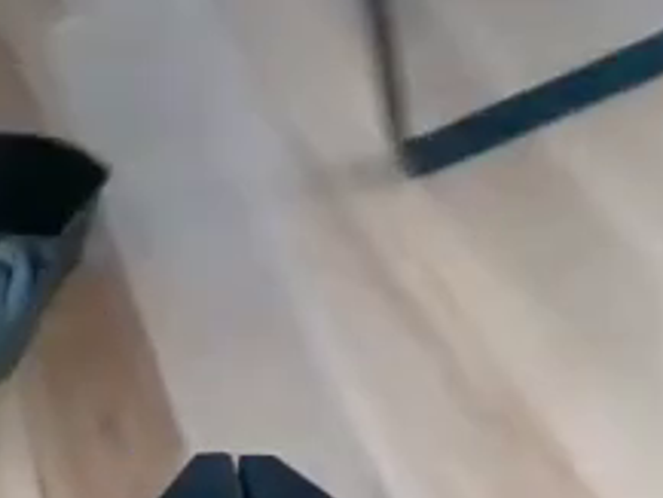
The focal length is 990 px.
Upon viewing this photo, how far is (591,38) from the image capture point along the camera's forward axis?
0.34 m

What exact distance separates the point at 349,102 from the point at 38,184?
106 mm

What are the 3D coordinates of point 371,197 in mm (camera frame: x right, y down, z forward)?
(11, -15, 312)

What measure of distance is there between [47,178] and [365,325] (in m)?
0.12

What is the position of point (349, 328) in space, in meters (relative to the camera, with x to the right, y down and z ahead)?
(0.004, 0.022, 0.284)

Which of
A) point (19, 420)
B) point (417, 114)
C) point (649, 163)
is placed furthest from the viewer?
point (417, 114)

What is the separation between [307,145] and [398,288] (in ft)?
0.22

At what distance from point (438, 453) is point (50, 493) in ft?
0.34

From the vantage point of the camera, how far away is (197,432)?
27.0 cm

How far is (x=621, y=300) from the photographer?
27.7 cm

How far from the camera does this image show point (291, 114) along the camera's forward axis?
0.34 meters

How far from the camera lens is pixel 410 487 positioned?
25.1 centimetres

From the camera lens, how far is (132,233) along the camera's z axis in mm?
318

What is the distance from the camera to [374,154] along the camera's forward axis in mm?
323

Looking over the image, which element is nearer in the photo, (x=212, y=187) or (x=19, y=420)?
(x=19, y=420)

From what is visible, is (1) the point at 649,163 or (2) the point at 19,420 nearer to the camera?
(2) the point at 19,420

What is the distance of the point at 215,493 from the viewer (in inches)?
3.61

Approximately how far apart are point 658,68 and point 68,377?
0.660ft

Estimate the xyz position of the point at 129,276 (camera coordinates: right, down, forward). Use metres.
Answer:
(-0.064, 0.009, 0.308)

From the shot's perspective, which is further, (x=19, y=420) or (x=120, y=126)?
(x=120, y=126)

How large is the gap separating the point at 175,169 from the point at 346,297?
0.267 ft

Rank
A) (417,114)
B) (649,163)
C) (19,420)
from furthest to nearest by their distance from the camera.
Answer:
(417,114) > (649,163) > (19,420)

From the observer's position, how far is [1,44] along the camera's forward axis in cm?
39.3
